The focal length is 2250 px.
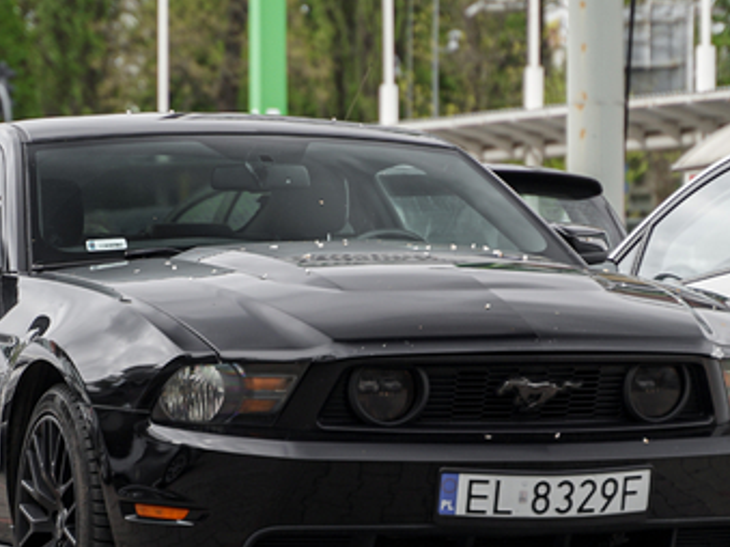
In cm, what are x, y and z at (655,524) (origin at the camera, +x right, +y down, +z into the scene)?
(68, 59, 527)

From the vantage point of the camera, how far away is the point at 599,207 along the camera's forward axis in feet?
39.1

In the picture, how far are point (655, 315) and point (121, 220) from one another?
162 centimetres

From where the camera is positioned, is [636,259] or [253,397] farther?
[636,259]

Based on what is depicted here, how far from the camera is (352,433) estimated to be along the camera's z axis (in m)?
5.07

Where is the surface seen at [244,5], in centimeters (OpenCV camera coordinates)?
(-361, -802, 6732)

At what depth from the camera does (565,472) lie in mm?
5128

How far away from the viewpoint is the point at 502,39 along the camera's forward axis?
6634 cm

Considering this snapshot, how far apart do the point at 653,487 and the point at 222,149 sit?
1.86 m

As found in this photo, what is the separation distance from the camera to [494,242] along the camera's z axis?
6478 mm

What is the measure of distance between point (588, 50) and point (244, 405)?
35.3 ft

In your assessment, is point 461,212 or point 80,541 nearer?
point 80,541

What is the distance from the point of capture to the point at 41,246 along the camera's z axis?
20.3ft

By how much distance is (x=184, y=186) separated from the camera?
637 cm

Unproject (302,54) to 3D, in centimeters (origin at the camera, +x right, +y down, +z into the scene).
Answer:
(-184, -645, 6646)

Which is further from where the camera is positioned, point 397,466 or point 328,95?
point 328,95

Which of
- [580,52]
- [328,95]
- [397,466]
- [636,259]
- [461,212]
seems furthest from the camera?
[328,95]

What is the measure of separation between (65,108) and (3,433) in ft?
205

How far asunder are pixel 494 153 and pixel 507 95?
18471mm

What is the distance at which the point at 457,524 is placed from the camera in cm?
508

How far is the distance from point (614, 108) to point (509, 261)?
9.67 meters

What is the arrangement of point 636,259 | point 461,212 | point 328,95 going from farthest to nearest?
1. point 328,95
2. point 636,259
3. point 461,212

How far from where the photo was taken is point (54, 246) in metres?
6.19
